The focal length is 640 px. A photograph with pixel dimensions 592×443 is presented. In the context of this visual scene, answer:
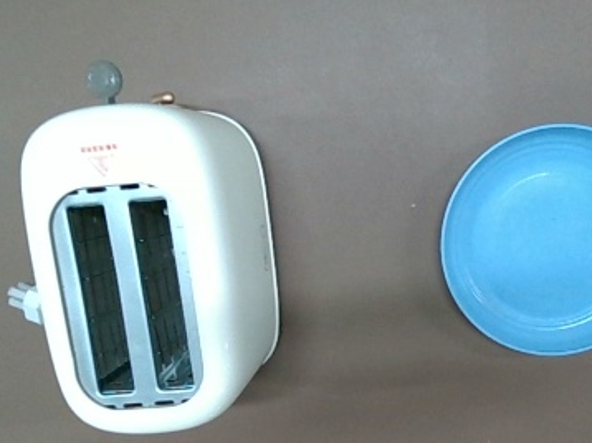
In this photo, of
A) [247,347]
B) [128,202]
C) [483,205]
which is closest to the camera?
[128,202]

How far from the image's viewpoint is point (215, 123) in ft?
1.63

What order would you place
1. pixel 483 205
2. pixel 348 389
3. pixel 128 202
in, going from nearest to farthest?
pixel 128 202
pixel 483 205
pixel 348 389

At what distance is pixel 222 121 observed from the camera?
1.734 feet

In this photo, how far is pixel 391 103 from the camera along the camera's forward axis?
1.819 ft

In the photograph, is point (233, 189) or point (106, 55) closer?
point (233, 189)

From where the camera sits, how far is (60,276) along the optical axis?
438 mm

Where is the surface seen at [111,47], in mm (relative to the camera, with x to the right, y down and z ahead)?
(-154, -146, 586)

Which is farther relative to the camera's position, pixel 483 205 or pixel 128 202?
pixel 483 205

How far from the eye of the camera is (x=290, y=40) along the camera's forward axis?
56.3 centimetres

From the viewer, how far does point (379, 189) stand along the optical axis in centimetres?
56.2

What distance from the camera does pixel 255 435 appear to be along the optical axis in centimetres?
60.0

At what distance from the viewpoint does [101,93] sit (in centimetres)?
44.2

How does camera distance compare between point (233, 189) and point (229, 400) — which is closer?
point (229, 400)

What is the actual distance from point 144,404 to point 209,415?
0.04m

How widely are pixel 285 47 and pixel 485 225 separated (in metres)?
0.23

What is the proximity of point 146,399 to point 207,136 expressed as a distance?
18.3 centimetres

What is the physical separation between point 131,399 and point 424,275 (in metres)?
0.27

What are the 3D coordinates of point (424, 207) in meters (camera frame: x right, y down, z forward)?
(0.113, -0.012, 0.558)

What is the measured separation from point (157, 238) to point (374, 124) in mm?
213

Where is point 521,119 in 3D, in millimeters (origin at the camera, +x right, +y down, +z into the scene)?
(193, -87, 539)

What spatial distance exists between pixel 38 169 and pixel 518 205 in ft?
1.21

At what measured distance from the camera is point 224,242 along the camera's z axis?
17.15 inches
